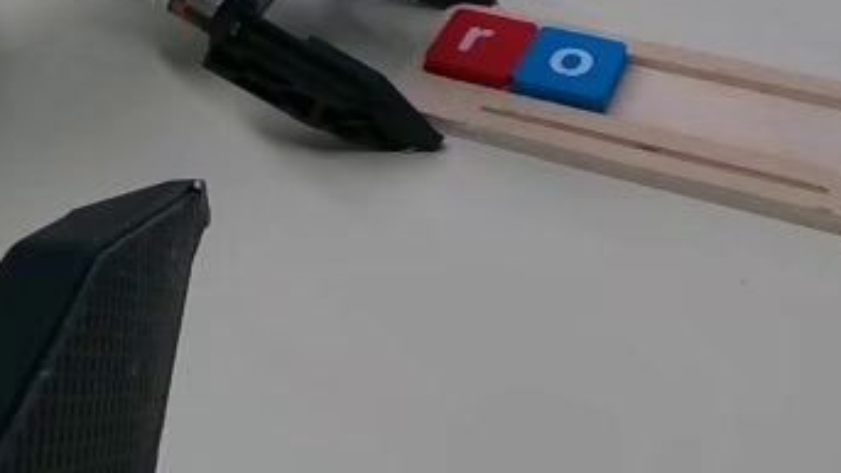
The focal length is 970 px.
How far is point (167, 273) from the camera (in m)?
0.090
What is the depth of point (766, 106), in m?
0.312
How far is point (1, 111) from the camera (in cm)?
32.0
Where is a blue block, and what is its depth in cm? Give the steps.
Position in the image: (570, 69)
Edge pixels: (525, 57), (618, 79)
Size in pixels = √((618 - 525)² + (79 - 57)²) = 96 px
Physical size ≈ 3.2 cm
Depth = focal length · physical size / size in pixels = 970 · 3.2 / 96 = 32.3 cm
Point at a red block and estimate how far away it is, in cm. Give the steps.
Position in the image: (481, 47)
Edge pixels: (437, 37), (521, 58)
Size in pixels = √((521 - 437)² + (58 - 37)²) = 87 px
Physical size ≈ 3.0 cm
Depth = focal length · physical size / size in pixels = 970 · 3.0 / 87 = 33.4 cm
